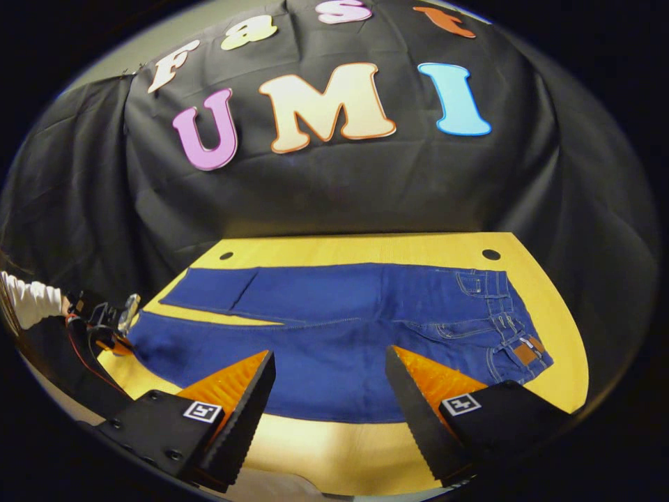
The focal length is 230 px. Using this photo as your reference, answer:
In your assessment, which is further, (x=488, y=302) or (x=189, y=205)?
(x=189, y=205)

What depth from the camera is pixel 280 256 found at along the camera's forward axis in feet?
2.150

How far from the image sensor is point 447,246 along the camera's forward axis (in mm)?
575

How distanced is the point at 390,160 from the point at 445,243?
1.013 ft

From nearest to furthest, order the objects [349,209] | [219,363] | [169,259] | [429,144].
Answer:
1. [219,363]
2. [429,144]
3. [349,209]
4. [169,259]

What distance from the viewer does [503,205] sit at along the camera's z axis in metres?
0.558

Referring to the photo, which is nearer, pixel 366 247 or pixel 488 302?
pixel 488 302

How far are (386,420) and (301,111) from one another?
0.792m

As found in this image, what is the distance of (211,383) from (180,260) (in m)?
1.067

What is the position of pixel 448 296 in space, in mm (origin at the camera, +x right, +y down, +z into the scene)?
(221, 98, 384)

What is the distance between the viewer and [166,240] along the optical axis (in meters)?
0.835

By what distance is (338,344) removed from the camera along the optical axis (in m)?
0.336

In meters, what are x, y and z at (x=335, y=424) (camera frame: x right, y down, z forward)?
(0.004, 0.260, 0.211)

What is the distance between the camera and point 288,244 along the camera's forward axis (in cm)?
72.5

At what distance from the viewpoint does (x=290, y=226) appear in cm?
75.1

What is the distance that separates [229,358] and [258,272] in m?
0.299

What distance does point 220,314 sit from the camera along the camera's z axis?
0.444 m

